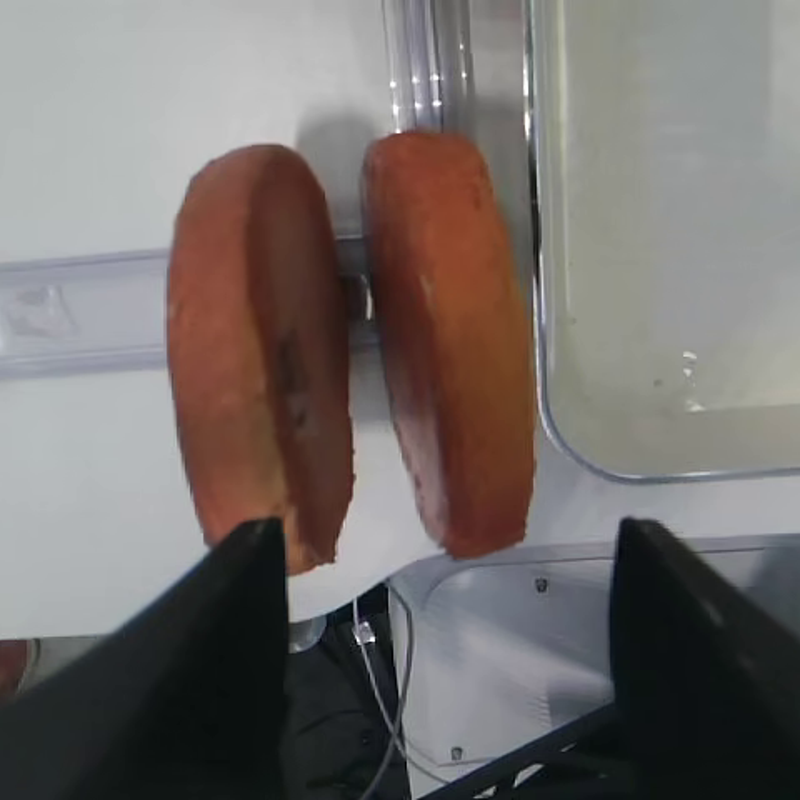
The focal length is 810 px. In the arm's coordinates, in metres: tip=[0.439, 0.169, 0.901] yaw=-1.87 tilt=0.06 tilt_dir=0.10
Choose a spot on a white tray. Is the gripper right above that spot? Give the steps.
White tray: pixel (755, 170)
Going straight down, the gripper lands at: (453, 464)
Gap right in the image ≈ 0.082 m
Gap up in the image ≈ 0.044 m
Image right, in the arm's axes = (cos(yaw), sin(yaw)) = (cos(-1.87), sin(-1.87)) = (-0.295, -0.956)
Image up, in the arm's axes = (-sin(yaw), cos(yaw)) = (0.956, -0.295)
Move = gap right × image right + gap up × image up = 0.082 × (-0.295, -0.956) + 0.044 × (0.956, -0.295) = (0.018, -0.091) m
Target = tip + move = (0.439, 0.169) + (0.018, -0.091) = (0.457, 0.078) m
Distance to move = √(0.018² + (-0.091)²) = 0.093 m
Lined up (within 0.02 m)? 0.093 ≥ 0.02, so no
